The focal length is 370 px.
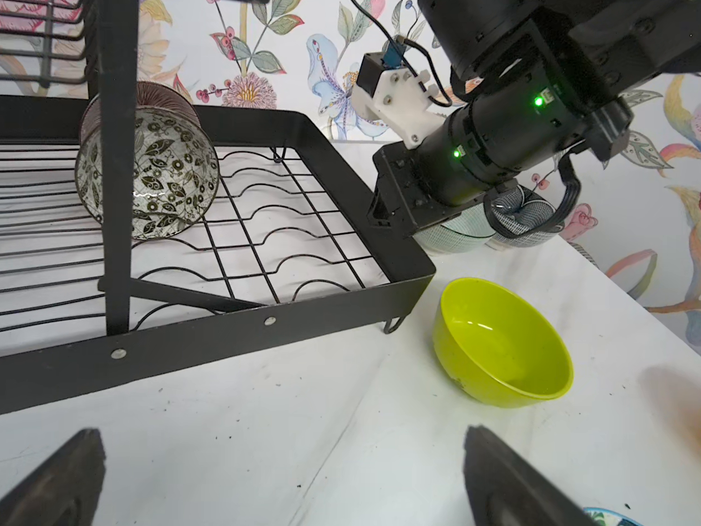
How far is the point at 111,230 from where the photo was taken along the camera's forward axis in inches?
5.99

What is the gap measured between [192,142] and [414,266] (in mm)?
226

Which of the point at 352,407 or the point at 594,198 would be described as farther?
the point at 594,198

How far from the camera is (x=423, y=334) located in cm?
38.6

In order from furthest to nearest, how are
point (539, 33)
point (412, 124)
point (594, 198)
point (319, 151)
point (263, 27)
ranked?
point (594, 198) → point (263, 27) → point (319, 151) → point (412, 124) → point (539, 33)

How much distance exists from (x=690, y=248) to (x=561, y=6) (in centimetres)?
51.5

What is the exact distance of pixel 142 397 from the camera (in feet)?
0.79

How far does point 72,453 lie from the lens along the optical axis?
0.247 ft

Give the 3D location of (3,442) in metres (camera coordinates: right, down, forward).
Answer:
(-0.204, 0.100, 0.194)

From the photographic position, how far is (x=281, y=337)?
0.29m

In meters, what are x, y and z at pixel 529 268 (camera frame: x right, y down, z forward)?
(0.227, 0.004, 0.542)

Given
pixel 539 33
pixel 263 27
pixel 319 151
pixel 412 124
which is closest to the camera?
pixel 539 33

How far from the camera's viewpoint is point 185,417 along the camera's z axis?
246 millimetres

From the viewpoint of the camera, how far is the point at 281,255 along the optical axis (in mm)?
367

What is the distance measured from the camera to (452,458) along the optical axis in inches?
12.14

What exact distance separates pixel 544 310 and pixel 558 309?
0.074 ft

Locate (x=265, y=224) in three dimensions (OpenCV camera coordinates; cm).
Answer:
(-9.2, -3.8, 38.4)

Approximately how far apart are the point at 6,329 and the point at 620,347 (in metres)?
0.60

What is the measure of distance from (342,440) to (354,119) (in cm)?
53.6

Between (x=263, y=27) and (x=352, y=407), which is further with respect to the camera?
(x=263, y=27)

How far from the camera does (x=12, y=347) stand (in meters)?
0.22

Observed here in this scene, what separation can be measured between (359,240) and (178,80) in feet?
1.07

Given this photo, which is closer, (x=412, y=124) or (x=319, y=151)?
(x=412, y=124)
